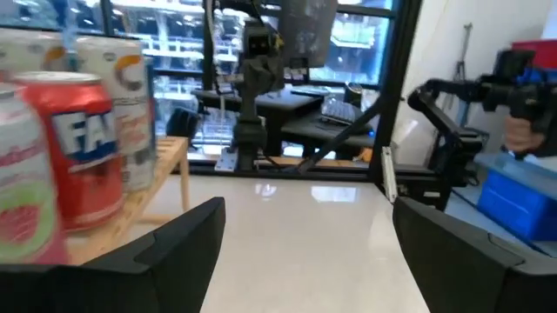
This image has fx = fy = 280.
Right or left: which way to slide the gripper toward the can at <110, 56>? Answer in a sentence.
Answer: To reach the can at <110, 56>, the hand has to go left.
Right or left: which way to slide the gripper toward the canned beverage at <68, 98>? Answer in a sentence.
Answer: To reach the canned beverage at <68, 98>, the hand has to go left.
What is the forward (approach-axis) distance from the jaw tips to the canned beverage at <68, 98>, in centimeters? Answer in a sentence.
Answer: Along the tool axis, the canned beverage at <68, 98> sits beyond the tool tip by 10.1 cm.
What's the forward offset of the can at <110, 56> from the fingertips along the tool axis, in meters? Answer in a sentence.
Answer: The remaining forward travel before the fingers are even with the can at <110, 56> is 0.165 m.
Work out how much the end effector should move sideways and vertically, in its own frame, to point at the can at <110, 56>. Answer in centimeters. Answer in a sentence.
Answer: The sideways and vertical offset from the gripper's axis to the can at <110, 56> is 16.1 cm to the left and 5.7 cm up.
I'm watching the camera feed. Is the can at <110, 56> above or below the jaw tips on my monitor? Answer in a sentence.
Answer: In the frame, the can at <110, 56> is above the jaw tips.
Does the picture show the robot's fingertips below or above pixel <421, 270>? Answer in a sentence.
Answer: In the picture, the robot's fingertips are above pixel <421, 270>.
